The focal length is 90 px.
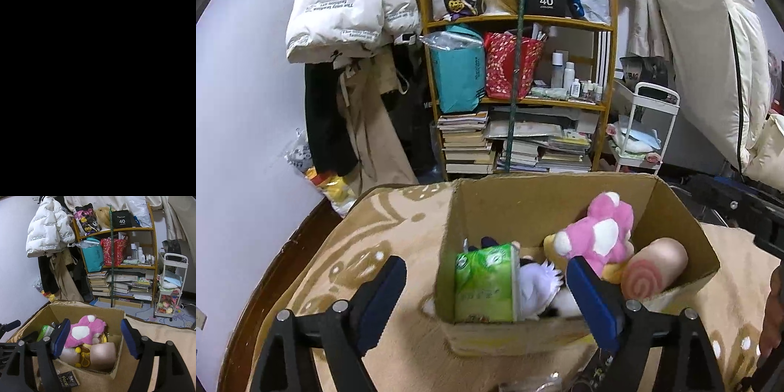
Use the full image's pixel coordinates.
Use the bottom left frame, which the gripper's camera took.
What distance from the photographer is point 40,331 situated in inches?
8.45

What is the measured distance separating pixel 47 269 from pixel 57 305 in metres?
0.762

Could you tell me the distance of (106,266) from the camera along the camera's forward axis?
0.829 m

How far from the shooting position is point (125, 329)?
95 mm

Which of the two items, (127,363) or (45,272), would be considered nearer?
(127,363)

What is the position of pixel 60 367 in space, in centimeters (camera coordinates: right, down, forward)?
(-10.7, 21.1, 18.9)

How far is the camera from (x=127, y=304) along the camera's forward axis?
0.957 meters

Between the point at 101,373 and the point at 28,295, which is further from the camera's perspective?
the point at 28,295

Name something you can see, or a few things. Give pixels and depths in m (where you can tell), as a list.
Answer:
- roll cushion [103,352]: 0.149 m
- tissue pack [45,331]: 0.210 m
- pink plush [85,331]: 0.205 m
- yellow keychain toy [84,354]: 0.209 m
- small dark packet [68,379]

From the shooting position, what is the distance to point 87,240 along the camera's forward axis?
0.740 metres

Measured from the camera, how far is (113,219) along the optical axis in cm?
56.7

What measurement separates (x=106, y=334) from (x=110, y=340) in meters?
0.024

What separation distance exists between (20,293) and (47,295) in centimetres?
36.4

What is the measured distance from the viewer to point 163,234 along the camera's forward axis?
619 millimetres

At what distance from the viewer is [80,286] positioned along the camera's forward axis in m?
1.140

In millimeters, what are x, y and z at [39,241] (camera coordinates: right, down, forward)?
(-440, -399, 516)

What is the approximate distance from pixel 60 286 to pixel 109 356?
101.1 cm

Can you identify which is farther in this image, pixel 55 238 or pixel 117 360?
pixel 55 238
